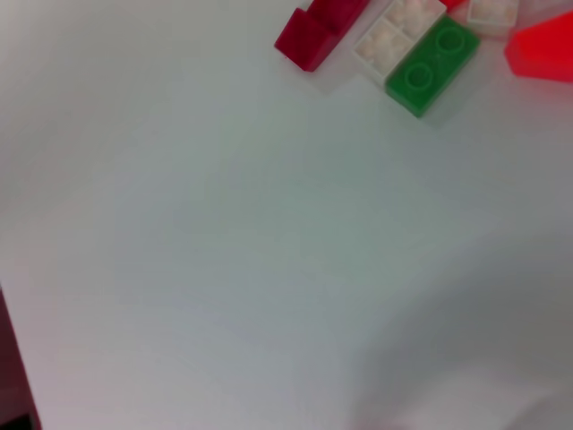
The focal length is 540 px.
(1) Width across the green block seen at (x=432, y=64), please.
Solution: I'd say 1.7cm.
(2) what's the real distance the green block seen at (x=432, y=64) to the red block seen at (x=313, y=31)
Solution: 4.3cm or so.
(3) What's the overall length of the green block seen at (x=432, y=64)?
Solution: 3.2cm or so.
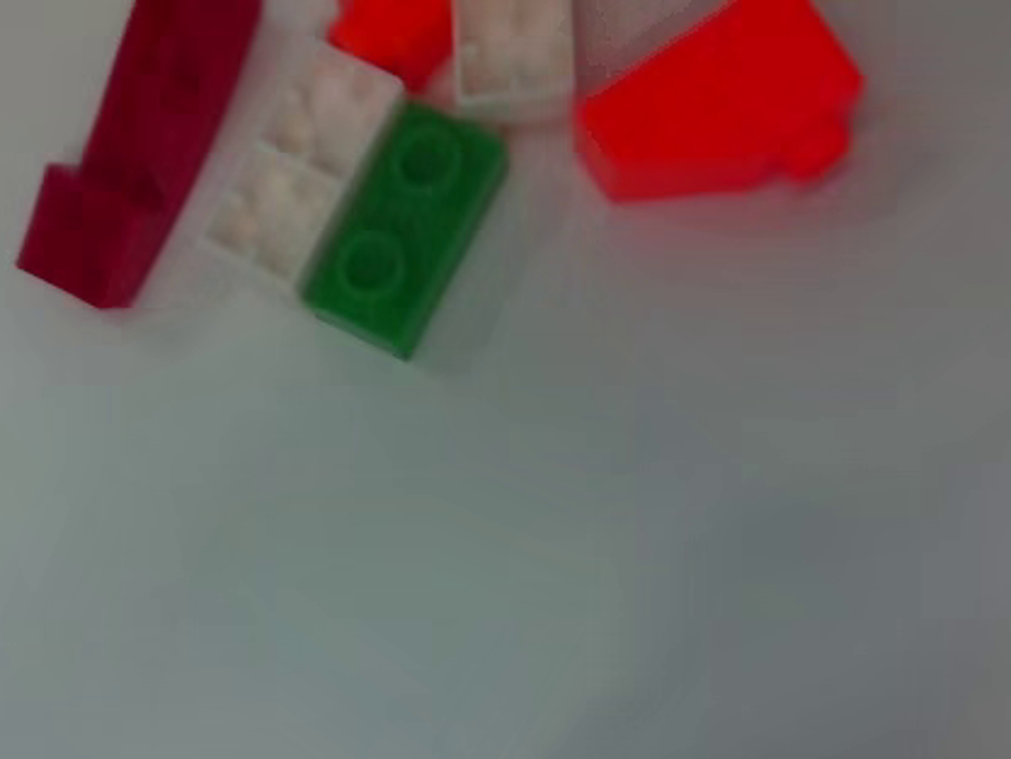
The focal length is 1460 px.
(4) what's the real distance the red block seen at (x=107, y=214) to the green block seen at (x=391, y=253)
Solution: 4.1cm or so.
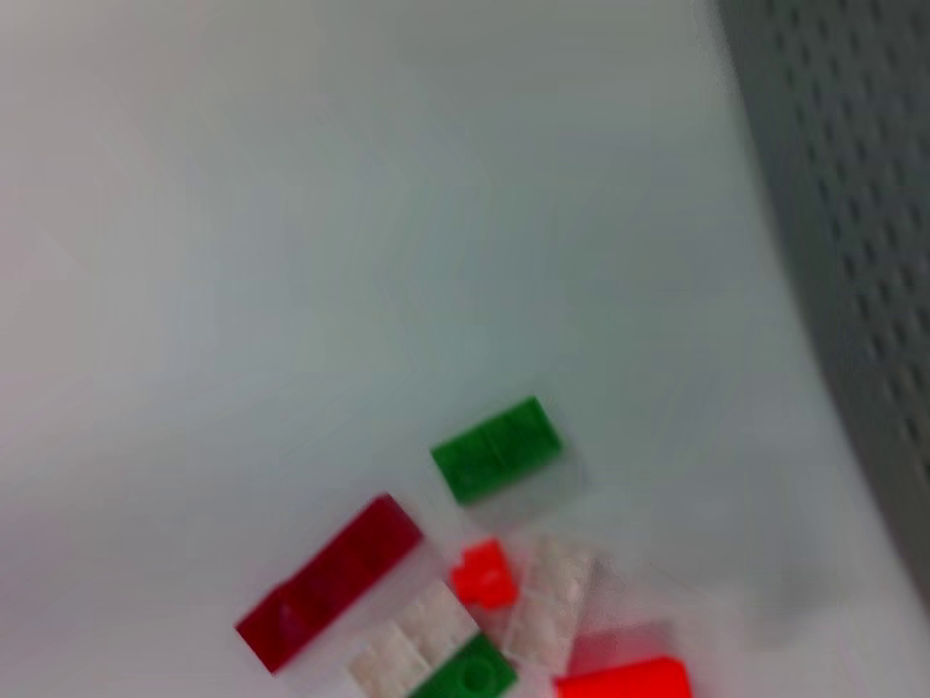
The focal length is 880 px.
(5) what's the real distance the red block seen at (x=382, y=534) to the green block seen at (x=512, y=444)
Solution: 4.1cm or so.
